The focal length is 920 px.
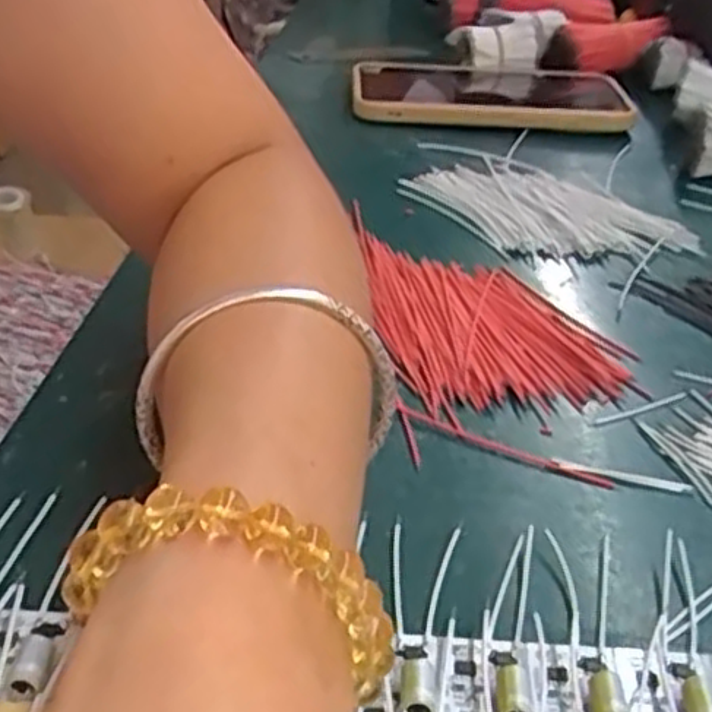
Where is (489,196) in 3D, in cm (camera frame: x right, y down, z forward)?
(6.6, -7.9, 46.2)

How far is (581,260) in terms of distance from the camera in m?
0.415

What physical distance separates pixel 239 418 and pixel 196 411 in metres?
0.012

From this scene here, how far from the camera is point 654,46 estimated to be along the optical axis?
641mm

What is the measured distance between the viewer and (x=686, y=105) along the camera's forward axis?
542mm

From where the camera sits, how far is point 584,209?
461 millimetres

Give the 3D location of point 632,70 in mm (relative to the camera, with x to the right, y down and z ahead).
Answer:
(190, -195, 645)

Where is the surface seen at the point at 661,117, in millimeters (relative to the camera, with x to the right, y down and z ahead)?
(188, -146, 574)

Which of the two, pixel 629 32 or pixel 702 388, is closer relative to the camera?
pixel 702 388

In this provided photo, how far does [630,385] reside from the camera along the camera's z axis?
0.331 m

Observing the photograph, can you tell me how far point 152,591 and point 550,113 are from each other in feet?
1.648

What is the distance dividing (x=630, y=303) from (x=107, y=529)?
0.961 feet

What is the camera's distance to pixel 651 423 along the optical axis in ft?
1.034

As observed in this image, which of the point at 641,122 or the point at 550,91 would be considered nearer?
the point at 641,122

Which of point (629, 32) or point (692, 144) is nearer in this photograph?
point (692, 144)

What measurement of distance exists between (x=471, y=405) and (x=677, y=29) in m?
0.451

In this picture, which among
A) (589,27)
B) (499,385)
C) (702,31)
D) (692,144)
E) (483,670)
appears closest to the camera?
(483,670)

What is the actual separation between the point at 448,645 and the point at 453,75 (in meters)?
0.507

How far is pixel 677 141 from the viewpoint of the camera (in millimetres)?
547

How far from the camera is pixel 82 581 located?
147 millimetres

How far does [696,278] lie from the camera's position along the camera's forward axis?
15.98 inches

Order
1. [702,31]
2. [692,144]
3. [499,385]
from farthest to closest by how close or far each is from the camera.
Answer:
[702,31], [692,144], [499,385]

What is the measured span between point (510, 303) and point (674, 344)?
0.217 feet
